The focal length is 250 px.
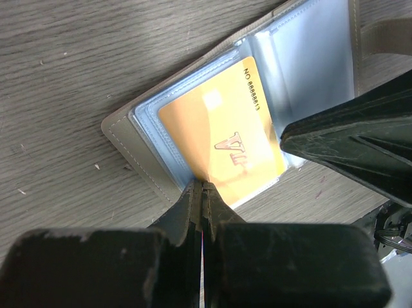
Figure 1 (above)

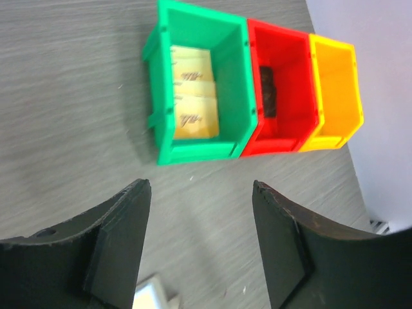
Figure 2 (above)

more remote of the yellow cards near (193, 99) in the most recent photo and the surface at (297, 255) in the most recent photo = the yellow cards near (193, 99) in the most recent photo
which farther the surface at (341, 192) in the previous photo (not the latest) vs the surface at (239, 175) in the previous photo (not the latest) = the surface at (341, 192) in the previous photo (not the latest)
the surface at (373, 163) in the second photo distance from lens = 537 mm
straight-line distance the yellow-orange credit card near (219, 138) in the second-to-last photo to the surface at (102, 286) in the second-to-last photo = 113 mm
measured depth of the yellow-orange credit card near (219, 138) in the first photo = 138 mm
